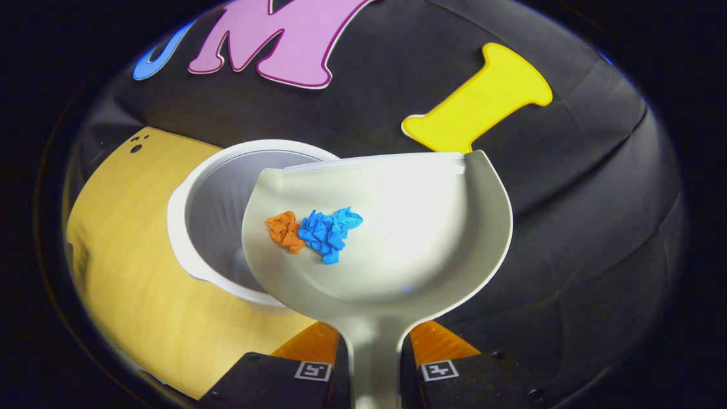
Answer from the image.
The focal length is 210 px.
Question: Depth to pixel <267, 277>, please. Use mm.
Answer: 127mm.

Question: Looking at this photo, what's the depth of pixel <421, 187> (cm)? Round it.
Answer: 18cm.

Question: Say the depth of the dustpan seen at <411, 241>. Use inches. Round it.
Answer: 6in.

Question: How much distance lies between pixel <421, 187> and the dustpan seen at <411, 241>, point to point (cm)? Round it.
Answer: 5cm.

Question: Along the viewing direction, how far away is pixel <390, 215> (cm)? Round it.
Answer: 17cm.

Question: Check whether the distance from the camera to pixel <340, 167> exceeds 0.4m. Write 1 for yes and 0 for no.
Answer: 0

